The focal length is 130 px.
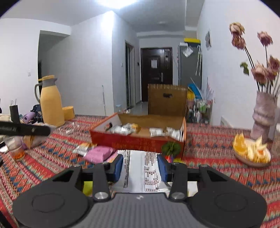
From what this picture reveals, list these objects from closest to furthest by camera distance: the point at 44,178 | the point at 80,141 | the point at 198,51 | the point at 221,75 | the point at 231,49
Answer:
1. the point at 44,178
2. the point at 80,141
3. the point at 231,49
4. the point at 221,75
5. the point at 198,51

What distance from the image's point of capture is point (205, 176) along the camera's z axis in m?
0.073

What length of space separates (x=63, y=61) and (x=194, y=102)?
3502 millimetres

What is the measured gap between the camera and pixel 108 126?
0.553 meters

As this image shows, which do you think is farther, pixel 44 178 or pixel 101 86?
pixel 101 86

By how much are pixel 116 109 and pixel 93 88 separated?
30.67 inches

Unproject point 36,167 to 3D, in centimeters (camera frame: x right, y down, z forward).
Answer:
(-35.6, 13.7, 31.9)

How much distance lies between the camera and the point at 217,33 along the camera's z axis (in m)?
1.188

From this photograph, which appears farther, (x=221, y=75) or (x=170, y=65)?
(x=170, y=65)

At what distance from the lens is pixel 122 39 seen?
9.468ft

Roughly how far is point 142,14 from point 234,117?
326.0 cm

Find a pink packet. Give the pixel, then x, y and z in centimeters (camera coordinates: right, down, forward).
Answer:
(99,154), at (-12.2, 8.3, 37.0)

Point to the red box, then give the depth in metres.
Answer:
[136, 142], 0.399 metres

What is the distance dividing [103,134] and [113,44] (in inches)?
113.80

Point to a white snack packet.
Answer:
[140, 172]

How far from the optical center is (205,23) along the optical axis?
5.466ft

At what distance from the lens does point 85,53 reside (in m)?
2.649

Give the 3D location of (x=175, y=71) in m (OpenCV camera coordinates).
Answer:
(1.261, -2.012, 4.339)

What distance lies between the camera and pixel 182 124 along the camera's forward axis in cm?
52.3

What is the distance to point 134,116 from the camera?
0.618 metres
